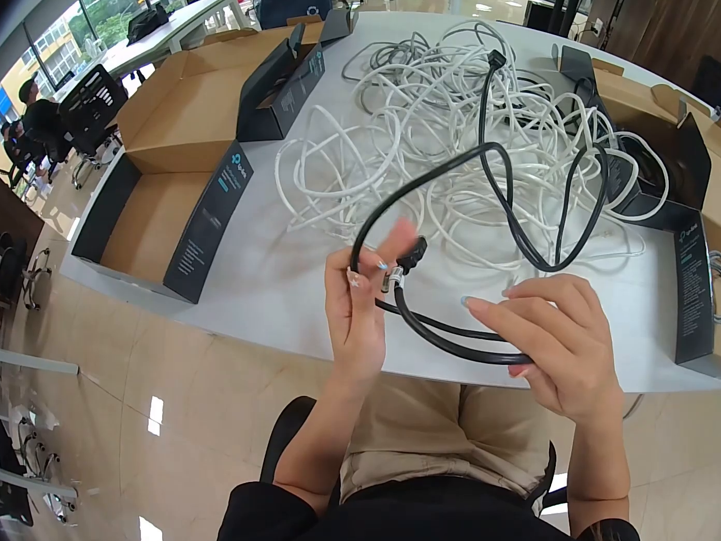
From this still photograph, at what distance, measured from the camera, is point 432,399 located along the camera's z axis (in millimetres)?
491

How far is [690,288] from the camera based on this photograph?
10.34 inches

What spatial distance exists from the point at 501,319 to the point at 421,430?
37.4 centimetres

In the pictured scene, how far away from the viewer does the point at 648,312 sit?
300mm

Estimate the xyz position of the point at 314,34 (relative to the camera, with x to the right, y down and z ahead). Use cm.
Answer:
(-11.7, -47.0, 50.8)

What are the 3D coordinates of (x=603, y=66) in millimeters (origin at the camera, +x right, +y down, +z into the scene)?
(600, -562, 520)

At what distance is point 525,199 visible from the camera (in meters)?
0.393

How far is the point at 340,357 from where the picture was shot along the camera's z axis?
0.835 ft

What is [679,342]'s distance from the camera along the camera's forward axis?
0.263 m

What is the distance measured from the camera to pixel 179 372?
1.248 m

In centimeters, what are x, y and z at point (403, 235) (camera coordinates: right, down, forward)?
(5.3, -4.4, 38.9)

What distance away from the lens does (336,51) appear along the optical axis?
25.62 inches

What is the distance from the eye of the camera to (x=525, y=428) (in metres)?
0.440

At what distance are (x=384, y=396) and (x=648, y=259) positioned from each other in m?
0.490
